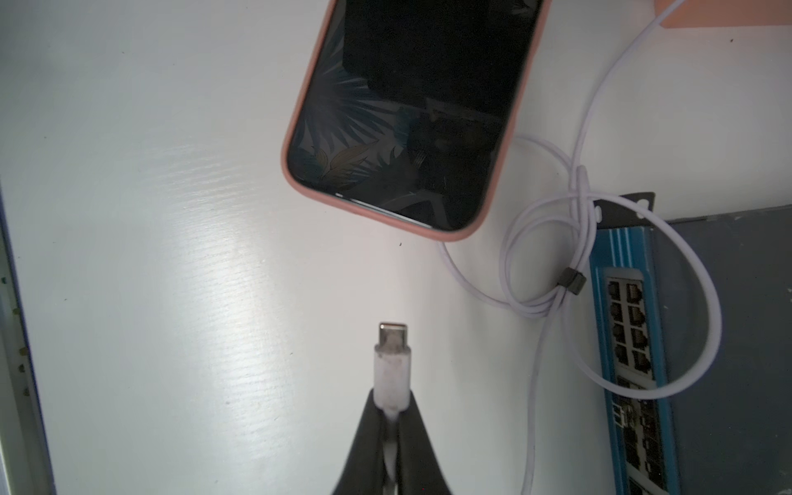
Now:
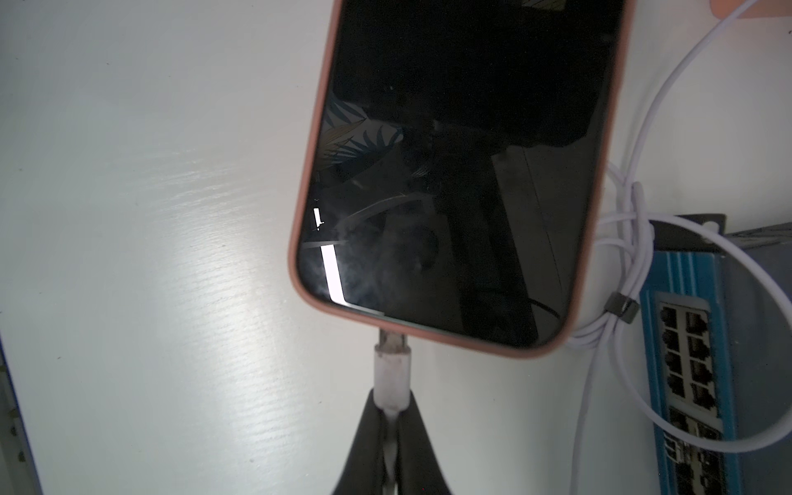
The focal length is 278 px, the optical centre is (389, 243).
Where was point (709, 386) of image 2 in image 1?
[646, 351]
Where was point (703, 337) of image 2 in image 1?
[640, 305]
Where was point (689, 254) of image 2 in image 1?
[626, 229]
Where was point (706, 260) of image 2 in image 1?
[638, 233]
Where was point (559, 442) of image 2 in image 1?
[513, 406]
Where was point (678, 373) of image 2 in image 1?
[623, 342]
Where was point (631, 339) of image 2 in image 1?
[583, 314]
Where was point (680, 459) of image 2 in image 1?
[624, 423]
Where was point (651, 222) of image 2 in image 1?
[596, 202]
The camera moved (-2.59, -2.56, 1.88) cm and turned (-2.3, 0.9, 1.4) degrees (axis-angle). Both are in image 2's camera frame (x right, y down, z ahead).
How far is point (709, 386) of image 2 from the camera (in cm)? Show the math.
In image 1: (646, 351)
Lens distortion: small, but non-square pixels can throw off triangulation
Estimated depth ≈ 16.2 cm
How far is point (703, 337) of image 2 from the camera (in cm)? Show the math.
In image 1: (640, 305)
Lens distortion: small
With the camera's turn undone = (640, 305) rotated by (2.3, -0.9, -1.4) degrees = (632, 287)
Shift in x = 632 - 703 = -71 px
Pixels from centre = 632 - 389 = 243 px
Depth = (focal length × move right - pixels from centre × move ahead) / shift = (278 × (-2.59) - 243 × 1.88) / (-71) = (-720.02 - 456.84) / (-71) = -1176.86 / (-71) = 16.6 cm
